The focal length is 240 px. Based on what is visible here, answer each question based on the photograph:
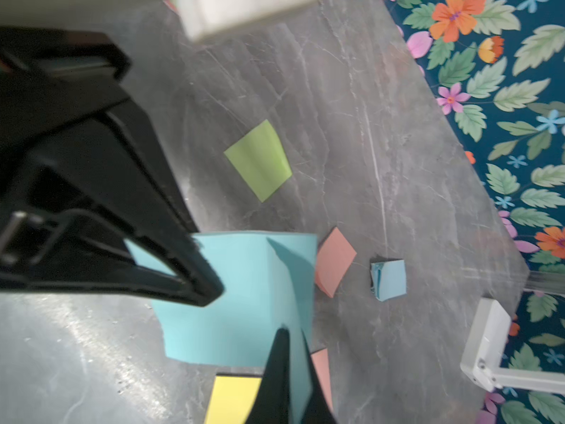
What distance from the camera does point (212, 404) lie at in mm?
260

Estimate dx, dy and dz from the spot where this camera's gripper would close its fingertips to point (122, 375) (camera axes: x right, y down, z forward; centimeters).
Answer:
(-15.5, 9.8, 13.6)

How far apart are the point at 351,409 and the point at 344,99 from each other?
42.3 cm

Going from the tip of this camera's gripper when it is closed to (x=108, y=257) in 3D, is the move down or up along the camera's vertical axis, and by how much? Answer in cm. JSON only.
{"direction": "up", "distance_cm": 3.2}

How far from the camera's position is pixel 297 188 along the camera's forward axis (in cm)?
32.7

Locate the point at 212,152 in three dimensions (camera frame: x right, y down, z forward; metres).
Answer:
(-0.084, -0.067, 0.284)

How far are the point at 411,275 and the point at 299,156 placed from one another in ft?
0.882

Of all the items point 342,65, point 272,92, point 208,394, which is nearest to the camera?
point 208,394

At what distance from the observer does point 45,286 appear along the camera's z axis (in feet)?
0.256

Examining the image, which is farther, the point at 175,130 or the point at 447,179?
the point at 447,179

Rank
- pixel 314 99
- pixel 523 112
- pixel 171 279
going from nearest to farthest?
pixel 171 279 < pixel 314 99 < pixel 523 112

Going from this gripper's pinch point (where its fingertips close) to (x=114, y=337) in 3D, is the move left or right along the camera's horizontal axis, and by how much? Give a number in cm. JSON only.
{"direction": "left", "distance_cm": 16.2}

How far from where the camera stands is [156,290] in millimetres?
94

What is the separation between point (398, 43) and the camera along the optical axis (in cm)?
44.2

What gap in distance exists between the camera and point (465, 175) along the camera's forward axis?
491 millimetres

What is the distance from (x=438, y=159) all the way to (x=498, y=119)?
0.117 metres

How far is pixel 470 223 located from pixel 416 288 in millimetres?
199

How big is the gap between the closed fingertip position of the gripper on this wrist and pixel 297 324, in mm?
8

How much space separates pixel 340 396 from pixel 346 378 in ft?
0.072

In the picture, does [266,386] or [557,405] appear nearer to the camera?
[266,386]

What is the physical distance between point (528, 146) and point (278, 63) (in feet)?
1.537

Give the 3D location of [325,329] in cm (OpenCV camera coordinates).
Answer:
(5.9, 14.9, 32.7)

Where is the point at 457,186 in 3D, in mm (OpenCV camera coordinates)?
(351, -49, 475)

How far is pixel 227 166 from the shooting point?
0.291 meters

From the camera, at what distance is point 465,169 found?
1.620 feet

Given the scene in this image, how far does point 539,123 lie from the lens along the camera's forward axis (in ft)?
1.300
